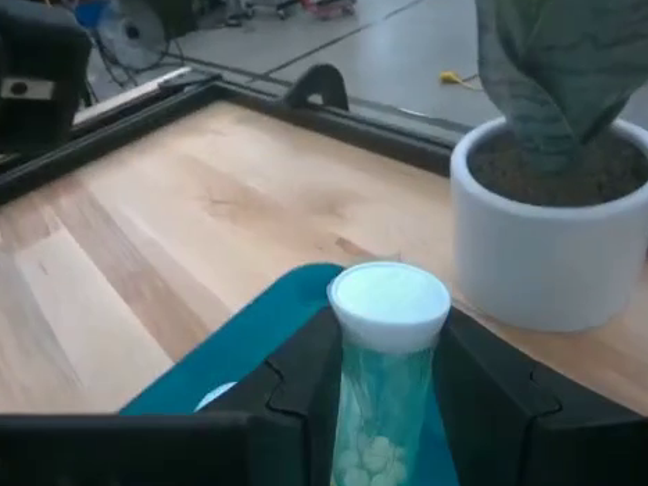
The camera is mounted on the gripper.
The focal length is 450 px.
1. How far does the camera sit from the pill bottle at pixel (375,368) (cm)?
Around 10.0 cm.
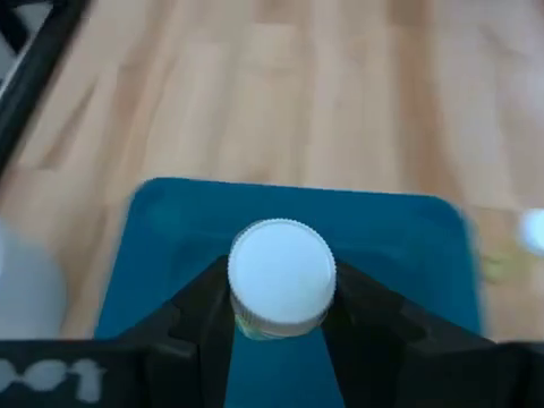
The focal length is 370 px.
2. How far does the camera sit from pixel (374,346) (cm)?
Around 6.9 cm.
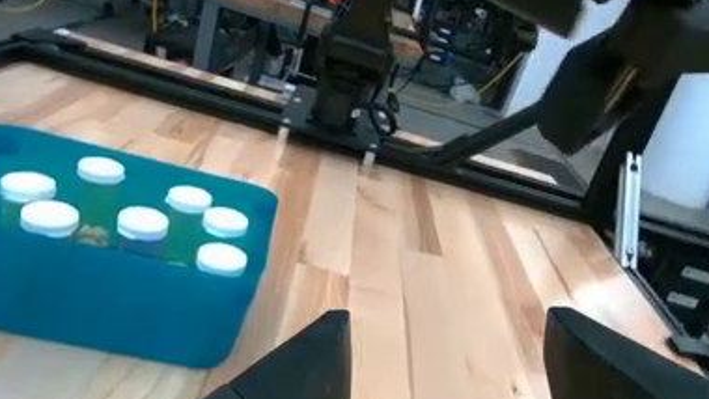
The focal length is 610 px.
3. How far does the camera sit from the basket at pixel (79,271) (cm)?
Around 31.0 cm.
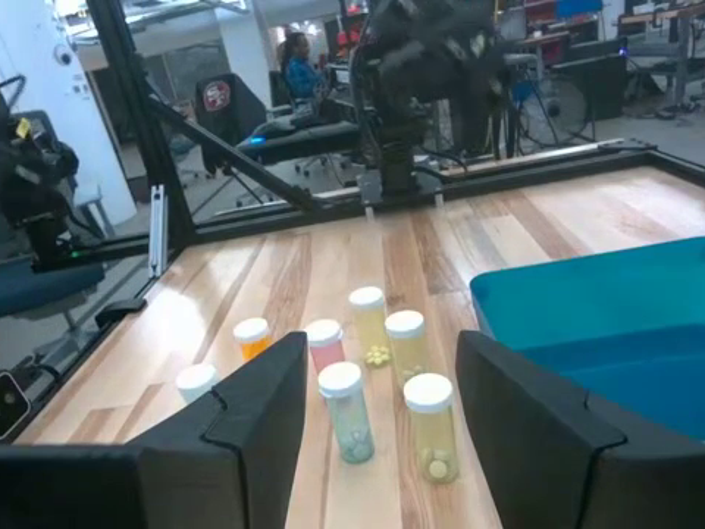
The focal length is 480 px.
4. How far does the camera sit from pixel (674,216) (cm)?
Around 55.2 cm.
